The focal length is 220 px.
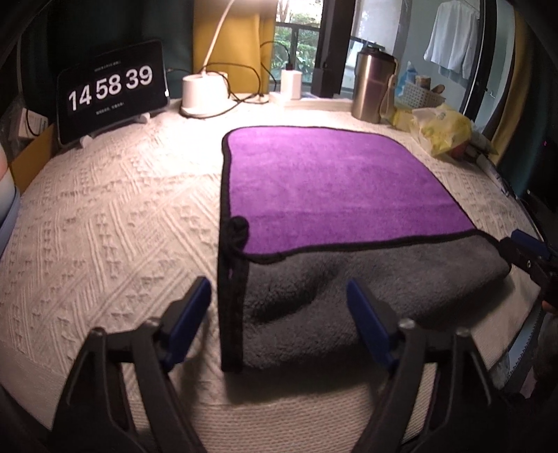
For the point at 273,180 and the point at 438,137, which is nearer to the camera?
the point at 273,180

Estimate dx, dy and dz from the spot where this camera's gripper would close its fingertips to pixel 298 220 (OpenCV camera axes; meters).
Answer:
(0.017, -0.038, 0.041)

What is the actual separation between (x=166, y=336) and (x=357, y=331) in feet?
0.308

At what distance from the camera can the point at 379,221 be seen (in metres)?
0.179

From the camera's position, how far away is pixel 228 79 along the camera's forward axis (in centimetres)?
36.8

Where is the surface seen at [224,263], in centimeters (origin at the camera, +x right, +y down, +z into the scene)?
(-3.5, 2.6, 13.9)

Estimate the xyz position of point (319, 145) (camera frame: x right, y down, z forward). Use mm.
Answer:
(58, -108, 271)

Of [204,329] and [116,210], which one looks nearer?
[204,329]

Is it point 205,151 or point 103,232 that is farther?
point 205,151

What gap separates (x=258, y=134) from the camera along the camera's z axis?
279 mm

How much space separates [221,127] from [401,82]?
0.527 metres

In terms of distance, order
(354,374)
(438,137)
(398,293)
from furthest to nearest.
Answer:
(438,137)
(398,293)
(354,374)

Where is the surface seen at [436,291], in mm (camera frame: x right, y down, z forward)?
(112, 46, 114)

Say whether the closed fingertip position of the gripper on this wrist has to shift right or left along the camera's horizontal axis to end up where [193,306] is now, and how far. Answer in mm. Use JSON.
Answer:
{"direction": "left", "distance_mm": 38}

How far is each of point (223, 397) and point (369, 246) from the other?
0.145m

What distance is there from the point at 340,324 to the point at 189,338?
78 mm

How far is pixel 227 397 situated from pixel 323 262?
0.333 ft

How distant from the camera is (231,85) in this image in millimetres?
384

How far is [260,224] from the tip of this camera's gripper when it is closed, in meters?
0.051

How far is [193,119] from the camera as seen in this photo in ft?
1.042

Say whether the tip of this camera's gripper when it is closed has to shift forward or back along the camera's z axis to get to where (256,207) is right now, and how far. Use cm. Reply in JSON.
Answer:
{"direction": "forward", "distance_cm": 4.8}

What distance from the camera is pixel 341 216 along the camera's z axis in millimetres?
179

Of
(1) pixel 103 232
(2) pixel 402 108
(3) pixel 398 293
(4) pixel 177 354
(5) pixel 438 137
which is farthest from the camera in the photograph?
(2) pixel 402 108

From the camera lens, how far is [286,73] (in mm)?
339

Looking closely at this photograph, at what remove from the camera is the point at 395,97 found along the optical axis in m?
0.450

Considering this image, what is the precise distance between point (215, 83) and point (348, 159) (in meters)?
0.291

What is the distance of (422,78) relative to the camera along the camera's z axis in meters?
0.354
